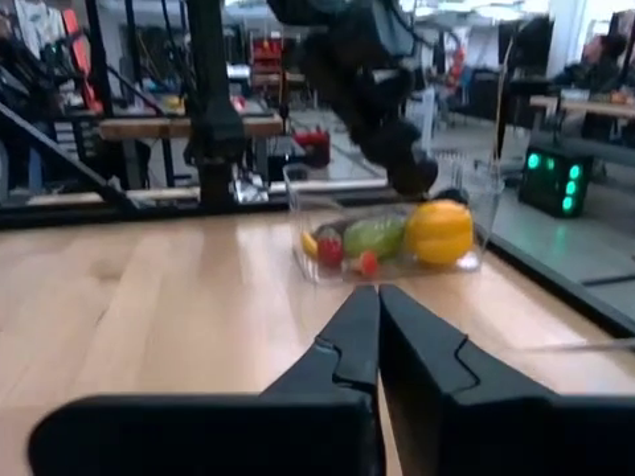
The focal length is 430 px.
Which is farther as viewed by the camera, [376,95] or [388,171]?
[388,171]

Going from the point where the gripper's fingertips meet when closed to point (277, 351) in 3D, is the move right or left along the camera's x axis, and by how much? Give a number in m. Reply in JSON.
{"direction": "left", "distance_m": 0.049}

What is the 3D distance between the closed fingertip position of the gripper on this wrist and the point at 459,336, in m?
0.036

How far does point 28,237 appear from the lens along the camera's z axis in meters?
0.652

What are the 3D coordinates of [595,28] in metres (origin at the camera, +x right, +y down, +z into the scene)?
(2.533, -1.905, 3.794)

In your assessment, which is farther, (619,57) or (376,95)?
(619,57)

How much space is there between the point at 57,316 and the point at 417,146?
0.444 metres

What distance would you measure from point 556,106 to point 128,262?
403.9cm

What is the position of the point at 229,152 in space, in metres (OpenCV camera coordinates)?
(-0.142, -0.139, 0.702)

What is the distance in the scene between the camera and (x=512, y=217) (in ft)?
11.799

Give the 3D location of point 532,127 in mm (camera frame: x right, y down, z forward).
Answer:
(2174, -1115, 4254)

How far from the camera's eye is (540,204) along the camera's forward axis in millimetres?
3750

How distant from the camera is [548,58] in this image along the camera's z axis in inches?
157.26

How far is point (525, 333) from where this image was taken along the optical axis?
0.399 m

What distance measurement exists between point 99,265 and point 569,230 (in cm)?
356.9

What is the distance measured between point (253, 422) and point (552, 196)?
4147 mm

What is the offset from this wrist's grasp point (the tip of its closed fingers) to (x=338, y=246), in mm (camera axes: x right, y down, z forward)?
(12, -8, 418)

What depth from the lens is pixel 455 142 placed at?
4.575 metres

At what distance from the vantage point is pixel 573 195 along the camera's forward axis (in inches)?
138.80

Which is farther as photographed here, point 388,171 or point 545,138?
point 545,138

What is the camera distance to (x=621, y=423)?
3.3cm

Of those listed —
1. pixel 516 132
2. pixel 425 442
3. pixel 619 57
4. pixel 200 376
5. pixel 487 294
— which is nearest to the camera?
pixel 425 442

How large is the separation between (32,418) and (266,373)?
172 millimetres

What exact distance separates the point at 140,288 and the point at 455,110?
4700 millimetres

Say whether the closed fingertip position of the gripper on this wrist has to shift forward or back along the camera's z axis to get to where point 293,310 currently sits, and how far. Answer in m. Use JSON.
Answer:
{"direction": "forward", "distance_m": 0.344}

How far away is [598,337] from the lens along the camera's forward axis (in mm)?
393

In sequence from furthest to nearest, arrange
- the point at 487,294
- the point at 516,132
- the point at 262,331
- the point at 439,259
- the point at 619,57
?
the point at 516,132, the point at 619,57, the point at 439,259, the point at 487,294, the point at 262,331
